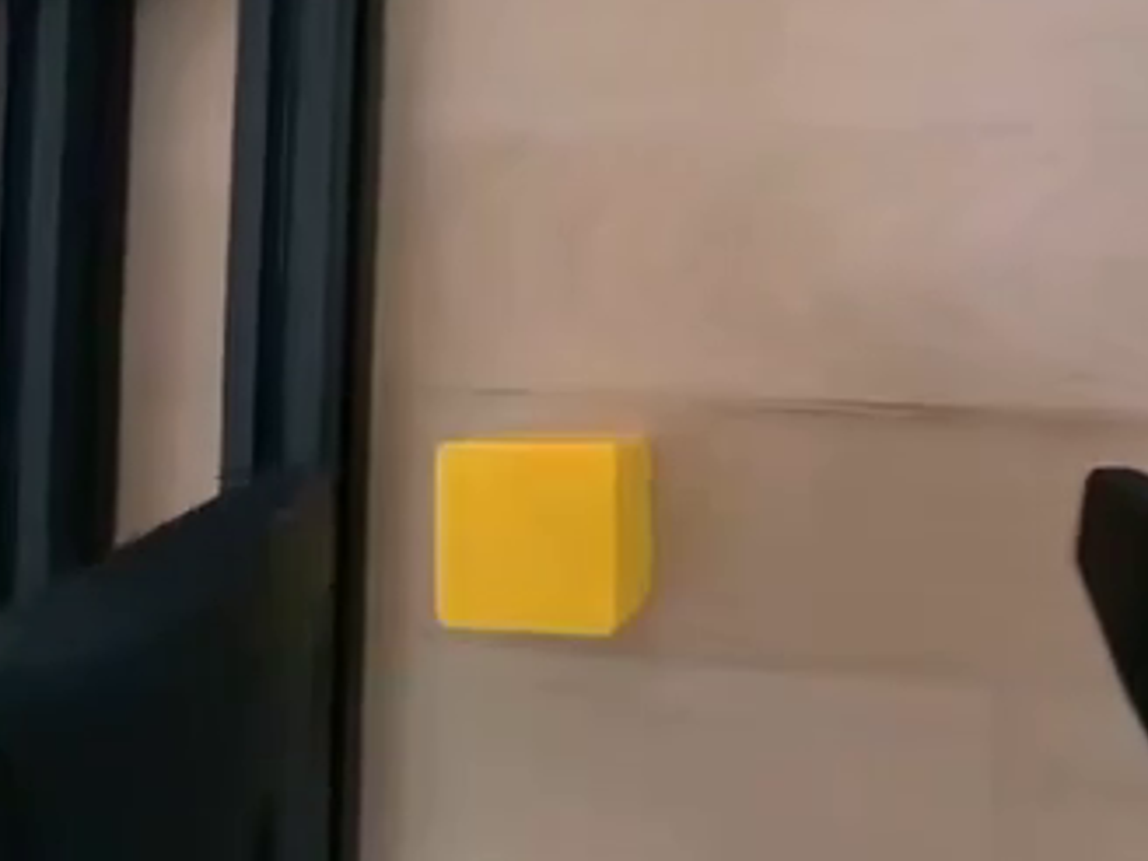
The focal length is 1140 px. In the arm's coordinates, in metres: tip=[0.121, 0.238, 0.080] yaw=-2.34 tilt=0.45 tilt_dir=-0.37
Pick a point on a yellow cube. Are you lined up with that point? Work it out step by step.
Yellow cube: at (544, 498)
Where the gripper would land: (753, 480)
Offset right in the picture ≈ -0.032 m
Offset up in the picture ≈ -0.002 m
Picture right, in the arm's axes = (cos(yaw), sin(yaw)) = (cos(-2.34), sin(-2.34)) = (-0.696, -0.718)
Picture up, in the arm's axes = (-sin(yaw), cos(yaw)) = (0.718, -0.696)
Move = offset right * picture right + offset up * picture up = -0.032 * (-0.696, -0.718) + (-0.002) * (0.718, -0.696) = (0.021, 0.024) m
Target = tip + move = (0.121, 0.238) + (0.021, 0.024) = (0.142, 0.262) m
Distance to move = sqrt(0.021^2 + 0.024^2) = 0.032 m
Lined up (within 0.02 m)? 0.032 >= 0.02, so no
